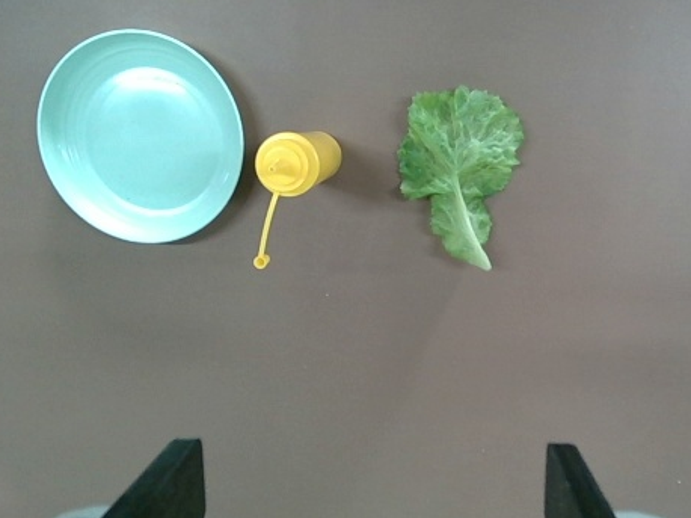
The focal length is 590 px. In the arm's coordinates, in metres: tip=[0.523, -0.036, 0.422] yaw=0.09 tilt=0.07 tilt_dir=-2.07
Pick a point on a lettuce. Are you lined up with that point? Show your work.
Lettuce: pixel (457, 157)
Spot straight below the gripper: (421, 228)
Gap right in the picture ≈ 0.035 m
Gap up in the picture ≈ 0.070 m
Picture right, in the arm's axes = (cos(yaw), sin(yaw)) = (cos(0.09), sin(0.09)) = (0.996, 0.090)
Picture up, in the arm's axes = (-sin(yaw), cos(yaw)) = (-0.090, 0.996)
Move = gap right × picture right + gap up × picture up = 0.035 × (0.996, 0.090) + 0.070 × (-0.090, 0.996) = (0.029, 0.073) m
Target = tip + move = (0.523, -0.036) + (0.029, 0.073) = (0.552, 0.037) m
Length of the move = √(0.029² + 0.073²) = 0.079 m
Lined up (within 0.02 m)? 0.079 ≥ 0.02, so no
